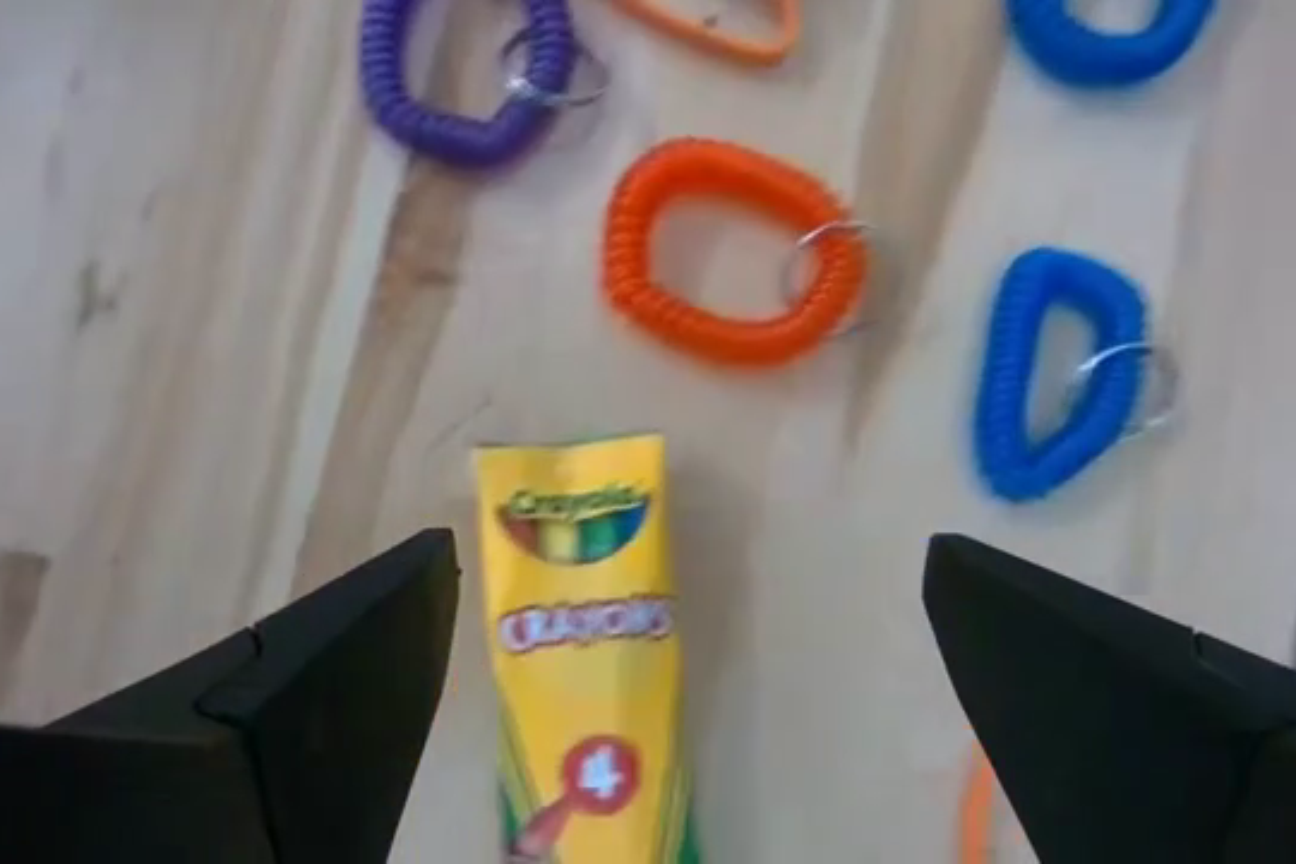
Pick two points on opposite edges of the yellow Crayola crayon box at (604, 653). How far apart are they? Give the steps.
True size ≈ 3.5 cm
Opposite edges: (492, 663), (681, 647)
Apparent size = sqrt((681 - 492)^2 + (663 - 647)^2) = 190 px
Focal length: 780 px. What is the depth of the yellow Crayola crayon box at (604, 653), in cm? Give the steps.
Depth = focal length * true size / apparent size = 780 * 3.5 / 190 = 14.4 cm
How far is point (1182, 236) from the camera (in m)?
0.183
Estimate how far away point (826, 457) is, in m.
0.168
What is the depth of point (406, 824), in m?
0.152
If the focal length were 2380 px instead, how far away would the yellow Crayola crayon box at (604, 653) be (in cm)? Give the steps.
Depth = focal length * true size / apparent size = 2380 * 3.5 / 190 = 43.8 cm
